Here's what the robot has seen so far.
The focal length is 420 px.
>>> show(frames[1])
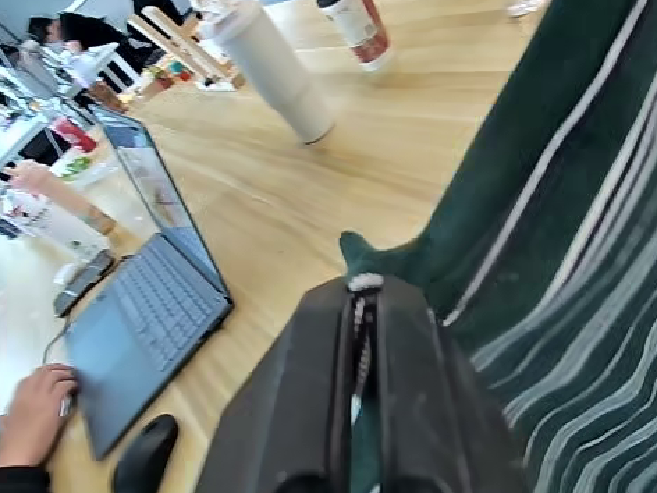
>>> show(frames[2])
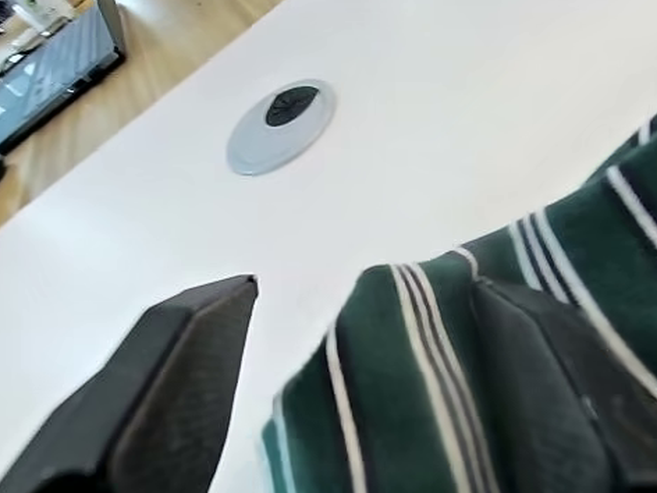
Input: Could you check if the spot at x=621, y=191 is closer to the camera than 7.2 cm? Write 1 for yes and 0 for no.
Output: 0
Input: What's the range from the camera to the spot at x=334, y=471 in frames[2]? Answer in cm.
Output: Somewhere near 8.8 cm.
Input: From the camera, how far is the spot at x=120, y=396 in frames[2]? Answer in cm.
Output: Roughly 6.0 cm from the viewpoint.
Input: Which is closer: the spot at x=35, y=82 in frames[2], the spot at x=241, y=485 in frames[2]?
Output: The spot at x=241, y=485 in frames[2] is closer to the camera.
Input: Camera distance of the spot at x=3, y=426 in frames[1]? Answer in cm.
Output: Approximately 58.9 cm.
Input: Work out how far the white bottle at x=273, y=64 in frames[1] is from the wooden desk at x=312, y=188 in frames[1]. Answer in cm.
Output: Somewhere around 17.5 cm.
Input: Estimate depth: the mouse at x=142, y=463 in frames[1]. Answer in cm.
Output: The mouse at x=142, y=463 in frames[1] sits about 44.9 cm away.
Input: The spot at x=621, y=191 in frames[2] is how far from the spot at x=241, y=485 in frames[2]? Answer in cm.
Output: 11.5 cm or so.
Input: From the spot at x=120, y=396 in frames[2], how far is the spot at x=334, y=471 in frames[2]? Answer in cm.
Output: That's roughly 4.9 cm.
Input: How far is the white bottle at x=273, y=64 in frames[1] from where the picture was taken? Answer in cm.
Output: About 57.7 cm.
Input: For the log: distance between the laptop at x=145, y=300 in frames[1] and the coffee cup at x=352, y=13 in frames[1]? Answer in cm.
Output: It comes to 52.5 cm.
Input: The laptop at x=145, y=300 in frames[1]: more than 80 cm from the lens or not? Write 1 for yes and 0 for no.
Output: 0
